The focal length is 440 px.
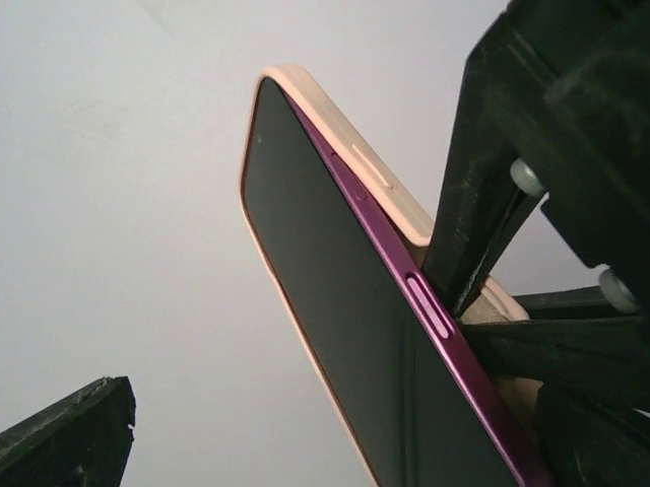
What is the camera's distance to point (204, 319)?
0.46m

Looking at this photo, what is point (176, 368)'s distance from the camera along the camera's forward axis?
463 millimetres

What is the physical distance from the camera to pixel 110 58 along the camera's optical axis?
0.44 m

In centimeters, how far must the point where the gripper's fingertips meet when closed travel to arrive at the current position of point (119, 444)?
4.2

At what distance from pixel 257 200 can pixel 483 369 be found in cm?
10.9

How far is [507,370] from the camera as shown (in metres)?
0.09

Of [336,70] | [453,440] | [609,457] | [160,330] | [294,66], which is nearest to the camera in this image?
[609,457]

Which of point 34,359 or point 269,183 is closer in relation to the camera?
point 269,183

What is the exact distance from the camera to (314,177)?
12.7 centimetres

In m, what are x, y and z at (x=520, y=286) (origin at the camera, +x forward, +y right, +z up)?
(0.440, 0.196, -0.043)

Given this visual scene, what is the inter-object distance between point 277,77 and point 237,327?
1.179 ft

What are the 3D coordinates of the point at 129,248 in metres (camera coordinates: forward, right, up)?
(0.452, -0.202, -0.005)

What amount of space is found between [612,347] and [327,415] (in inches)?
16.82

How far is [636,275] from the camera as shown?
5.5 centimetres

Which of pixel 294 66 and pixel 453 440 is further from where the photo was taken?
pixel 294 66

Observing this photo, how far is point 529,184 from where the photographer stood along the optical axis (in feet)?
0.22

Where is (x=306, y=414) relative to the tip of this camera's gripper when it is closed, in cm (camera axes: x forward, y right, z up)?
(36.7, -2.2, -14.6)

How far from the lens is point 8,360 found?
0.47 metres

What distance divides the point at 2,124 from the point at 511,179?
52.9 cm

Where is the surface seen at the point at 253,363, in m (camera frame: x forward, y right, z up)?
(0.459, -0.075, -0.126)

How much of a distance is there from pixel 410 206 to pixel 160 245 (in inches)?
15.24

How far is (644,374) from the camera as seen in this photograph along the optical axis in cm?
6.3

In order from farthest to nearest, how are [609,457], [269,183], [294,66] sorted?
[269,183] → [294,66] → [609,457]

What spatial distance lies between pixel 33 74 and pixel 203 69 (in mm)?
176

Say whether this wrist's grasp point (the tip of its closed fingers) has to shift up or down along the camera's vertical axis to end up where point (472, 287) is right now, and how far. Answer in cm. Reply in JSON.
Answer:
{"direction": "up", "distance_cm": 2.4}

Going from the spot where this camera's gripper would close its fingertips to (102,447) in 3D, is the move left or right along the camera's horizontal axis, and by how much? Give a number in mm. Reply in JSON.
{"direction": "left", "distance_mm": 37}
